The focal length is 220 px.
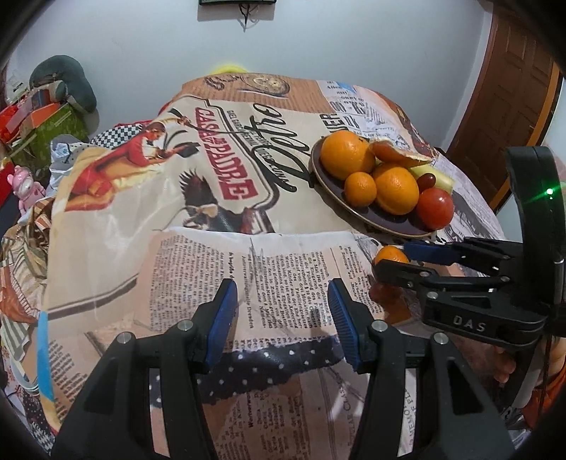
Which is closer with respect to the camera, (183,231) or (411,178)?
(183,231)

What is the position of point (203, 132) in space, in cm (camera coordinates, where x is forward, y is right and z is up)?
(30.3, -12.6, 15.0)

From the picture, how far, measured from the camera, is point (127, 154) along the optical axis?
204 millimetres

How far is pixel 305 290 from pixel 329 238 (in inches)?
2.30

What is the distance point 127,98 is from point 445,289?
1.535m

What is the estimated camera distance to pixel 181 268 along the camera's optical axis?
15.5 cm

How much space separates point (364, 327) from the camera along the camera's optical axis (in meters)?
0.077

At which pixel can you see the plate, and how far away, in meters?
[340,202], 0.211 meters

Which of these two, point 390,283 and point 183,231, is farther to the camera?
point 183,231

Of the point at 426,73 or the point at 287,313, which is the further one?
the point at 426,73

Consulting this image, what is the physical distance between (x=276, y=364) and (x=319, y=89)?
0.615m

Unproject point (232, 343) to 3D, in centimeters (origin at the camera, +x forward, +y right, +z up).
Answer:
(12.4, -3.3, -7.5)

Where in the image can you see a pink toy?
(30, 184)

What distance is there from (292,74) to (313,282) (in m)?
1.334

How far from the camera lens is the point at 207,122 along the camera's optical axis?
321 millimetres

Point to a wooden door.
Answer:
(509, 106)

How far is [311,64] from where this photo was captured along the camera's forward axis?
3.438 feet

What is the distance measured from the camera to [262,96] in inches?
16.43

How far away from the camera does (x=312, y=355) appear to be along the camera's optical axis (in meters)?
0.127

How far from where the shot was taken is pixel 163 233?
17.5cm
